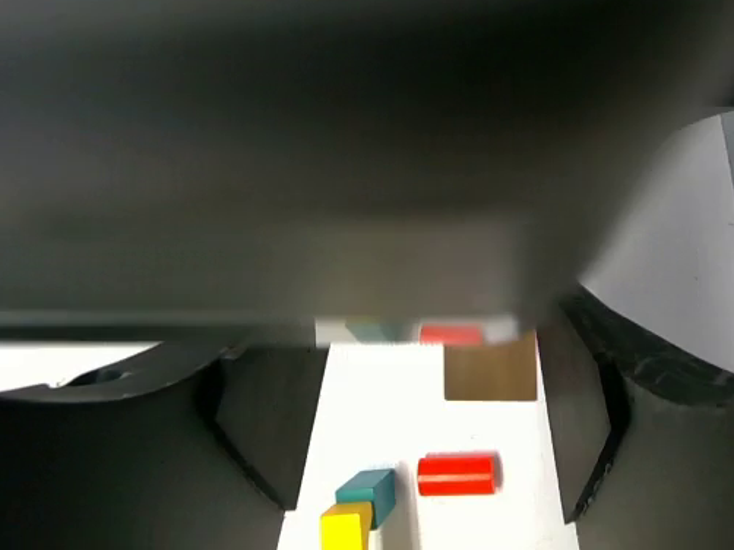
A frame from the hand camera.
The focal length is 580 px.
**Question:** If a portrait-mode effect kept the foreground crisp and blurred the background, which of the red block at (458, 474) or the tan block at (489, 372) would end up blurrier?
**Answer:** the red block

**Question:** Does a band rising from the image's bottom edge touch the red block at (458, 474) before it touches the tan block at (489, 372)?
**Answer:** yes

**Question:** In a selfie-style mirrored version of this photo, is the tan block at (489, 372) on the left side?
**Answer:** yes

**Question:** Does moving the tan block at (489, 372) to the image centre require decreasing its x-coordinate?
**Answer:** yes

